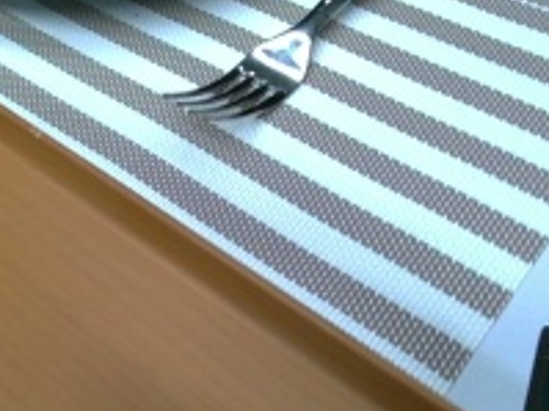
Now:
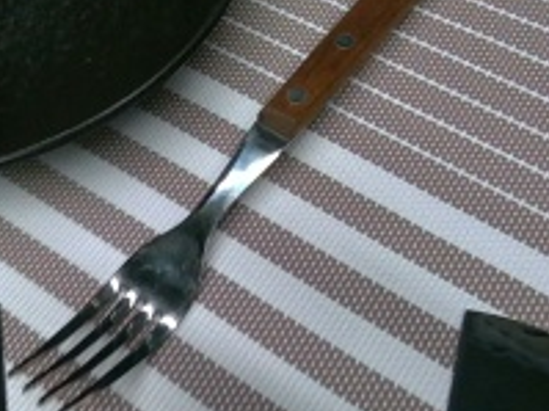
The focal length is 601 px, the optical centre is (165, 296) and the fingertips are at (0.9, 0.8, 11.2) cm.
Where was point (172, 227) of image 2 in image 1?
[279, 30]
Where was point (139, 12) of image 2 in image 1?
out of view
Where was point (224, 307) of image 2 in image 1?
[325, 87]
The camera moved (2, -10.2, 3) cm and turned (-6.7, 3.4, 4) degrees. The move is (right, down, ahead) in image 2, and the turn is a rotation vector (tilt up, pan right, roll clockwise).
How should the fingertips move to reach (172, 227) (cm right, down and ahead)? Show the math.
Same point in image 1: (279, 30)
Lens distortion: small
With the camera's turn undone = (279, 30) rotated by (6.7, -3.4, -4) degrees = (226, -63)
Parallax in y = -63 - 227 = -290 px
Pixels from centre = -63 - 296 = -359 px
Depth = (focal length × move down - pixels from centre × move ahead) / parallax = (601 × (-10.2) - (-359) × 3) / (-290) = (-6130.2 - (-1077)) / (-290) = -5053.2 / (-290) = 17.4 cm
Right of the camera = (x - centre x) × depth / focal length = (172 - 165) × 17.4 / 601 = 0.2 cm
Down from the camera = (y - centre y) × depth / focal length = (227 - 296) × 17.4 / 601 = -2.0 cm
Offset = (right, down, depth) - fingertips = (0.2, -2.0, 17.4) - (0.9, 0.8, 11.2) = (-0.7, -2.8, 6.2) cm
Is that point where the fingertips would close? no
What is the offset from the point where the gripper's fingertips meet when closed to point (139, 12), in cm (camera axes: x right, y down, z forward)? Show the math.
Same point in image 1: out of view, so can't triangulate
Depth ≈ 19.2 cm
Right of the camera = (x - centre x) × depth / focal length = (139 - 165) × 19.2 / 601 = -0.8 cm
Down from the camera = (y - centre y) × depth / focal length = (12 - 296) × 19.2 / 601 = -9.1 cm
Offset = (right, down, depth) - fingertips = (-0.8, -9.1, 19.2) - (0.9, 0.8, 11.2) = (-1.7, -9.9, 8.0) cm
Is that point where the fingertips would close? no
